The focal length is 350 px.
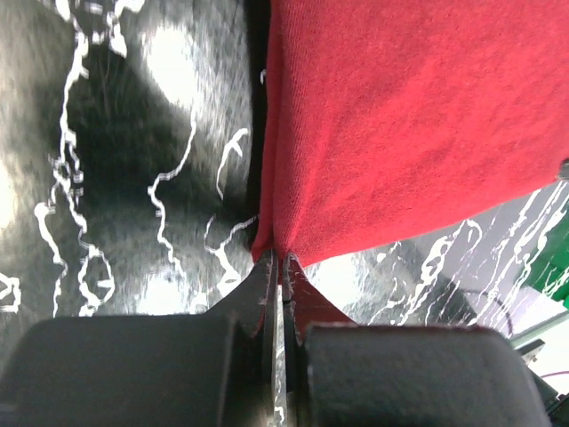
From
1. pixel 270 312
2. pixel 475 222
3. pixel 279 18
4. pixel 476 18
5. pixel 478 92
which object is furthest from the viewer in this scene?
pixel 475 222

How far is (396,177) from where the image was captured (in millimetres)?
164

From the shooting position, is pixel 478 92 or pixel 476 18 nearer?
pixel 476 18

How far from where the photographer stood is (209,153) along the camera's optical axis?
0.405 ft

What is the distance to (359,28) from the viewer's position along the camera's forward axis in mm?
118

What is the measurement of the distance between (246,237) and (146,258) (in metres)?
0.042

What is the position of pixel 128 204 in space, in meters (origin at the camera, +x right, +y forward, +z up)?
(-0.054, 0.118, 0.004)

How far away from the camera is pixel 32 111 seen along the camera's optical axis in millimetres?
93

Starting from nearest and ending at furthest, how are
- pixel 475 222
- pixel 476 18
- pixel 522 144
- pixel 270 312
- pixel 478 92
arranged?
pixel 270 312 < pixel 476 18 < pixel 478 92 < pixel 522 144 < pixel 475 222

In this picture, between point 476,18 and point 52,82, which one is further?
point 476,18

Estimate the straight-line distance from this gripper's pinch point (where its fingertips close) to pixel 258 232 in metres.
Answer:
0.016

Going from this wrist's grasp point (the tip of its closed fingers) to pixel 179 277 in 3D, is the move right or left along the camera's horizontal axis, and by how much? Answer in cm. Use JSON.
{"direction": "left", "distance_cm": 4.3}

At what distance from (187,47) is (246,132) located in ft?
0.112

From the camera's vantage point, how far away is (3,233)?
0.341 feet

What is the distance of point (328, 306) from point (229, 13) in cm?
9.0

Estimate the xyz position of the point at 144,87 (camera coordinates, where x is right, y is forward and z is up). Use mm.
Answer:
(-42, 103, 39)

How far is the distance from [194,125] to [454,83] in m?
0.115

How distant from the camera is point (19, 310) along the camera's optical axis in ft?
0.389

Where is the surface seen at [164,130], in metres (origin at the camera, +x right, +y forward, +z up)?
(-0.039, 0.112, 0.028)

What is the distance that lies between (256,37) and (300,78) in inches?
0.75

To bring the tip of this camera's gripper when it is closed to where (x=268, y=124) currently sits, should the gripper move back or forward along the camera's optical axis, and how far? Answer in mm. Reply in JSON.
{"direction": "back", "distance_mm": 23}

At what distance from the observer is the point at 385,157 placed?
155 mm

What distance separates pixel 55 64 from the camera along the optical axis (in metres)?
0.090

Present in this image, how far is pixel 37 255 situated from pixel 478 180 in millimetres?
215

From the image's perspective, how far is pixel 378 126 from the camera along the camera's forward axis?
0.144m

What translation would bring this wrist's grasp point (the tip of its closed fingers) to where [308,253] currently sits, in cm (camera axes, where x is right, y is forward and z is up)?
(1.3, 1.2, 0.2)

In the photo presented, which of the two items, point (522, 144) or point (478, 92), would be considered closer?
point (478, 92)
